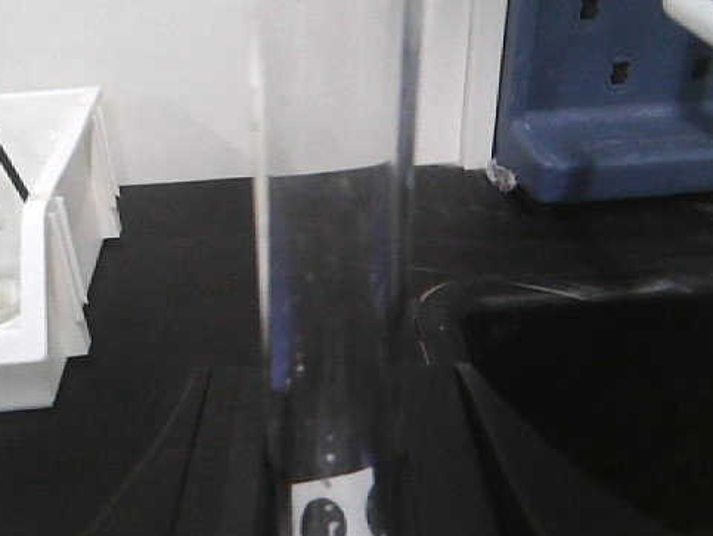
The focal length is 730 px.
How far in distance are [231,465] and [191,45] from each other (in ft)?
1.761

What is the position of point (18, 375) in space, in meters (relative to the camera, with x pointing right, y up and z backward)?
(-0.181, -0.058, -0.391)

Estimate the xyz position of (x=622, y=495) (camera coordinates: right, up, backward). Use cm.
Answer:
(20.6, -17.6, -58.8)

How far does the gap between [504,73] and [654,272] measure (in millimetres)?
202

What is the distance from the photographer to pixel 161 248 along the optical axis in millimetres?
545

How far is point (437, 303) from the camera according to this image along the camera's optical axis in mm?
484

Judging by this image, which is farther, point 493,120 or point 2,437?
point 493,120

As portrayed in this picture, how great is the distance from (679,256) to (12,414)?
0.443 metres

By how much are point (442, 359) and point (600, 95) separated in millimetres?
298

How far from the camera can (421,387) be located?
104 millimetres

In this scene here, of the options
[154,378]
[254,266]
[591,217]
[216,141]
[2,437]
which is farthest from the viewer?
[216,141]

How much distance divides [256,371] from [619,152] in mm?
506

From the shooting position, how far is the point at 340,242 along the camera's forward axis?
0.086m

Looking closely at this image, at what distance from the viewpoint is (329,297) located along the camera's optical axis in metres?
0.089

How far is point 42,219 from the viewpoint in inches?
14.58

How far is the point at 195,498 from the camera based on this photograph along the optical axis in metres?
0.084

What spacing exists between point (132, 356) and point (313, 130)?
0.392m

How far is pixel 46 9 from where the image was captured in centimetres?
54.4

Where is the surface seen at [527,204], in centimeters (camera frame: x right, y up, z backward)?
(13.7, 5.1, -58.6)

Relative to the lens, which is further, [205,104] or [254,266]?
[205,104]

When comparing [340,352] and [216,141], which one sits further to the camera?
[216,141]

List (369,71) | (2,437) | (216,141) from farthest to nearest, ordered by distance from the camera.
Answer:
(216,141) → (2,437) → (369,71)

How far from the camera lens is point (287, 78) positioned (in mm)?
80
